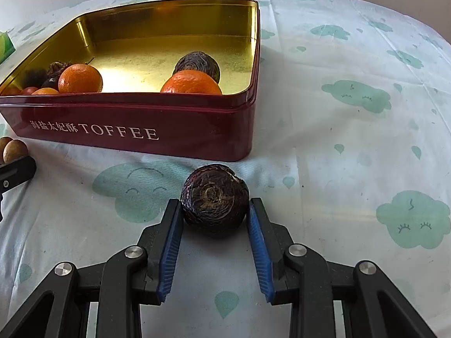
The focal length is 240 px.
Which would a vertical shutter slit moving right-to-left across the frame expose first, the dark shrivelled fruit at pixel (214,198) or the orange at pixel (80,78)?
the dark shrivelled fruit
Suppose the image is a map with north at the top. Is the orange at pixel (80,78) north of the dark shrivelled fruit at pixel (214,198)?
yes
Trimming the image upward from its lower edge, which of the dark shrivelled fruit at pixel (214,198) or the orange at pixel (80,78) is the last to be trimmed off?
the orange
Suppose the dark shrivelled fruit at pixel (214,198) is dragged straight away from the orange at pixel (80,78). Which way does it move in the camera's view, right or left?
right
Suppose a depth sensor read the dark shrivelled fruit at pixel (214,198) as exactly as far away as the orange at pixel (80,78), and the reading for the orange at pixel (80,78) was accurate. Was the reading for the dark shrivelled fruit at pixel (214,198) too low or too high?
too high
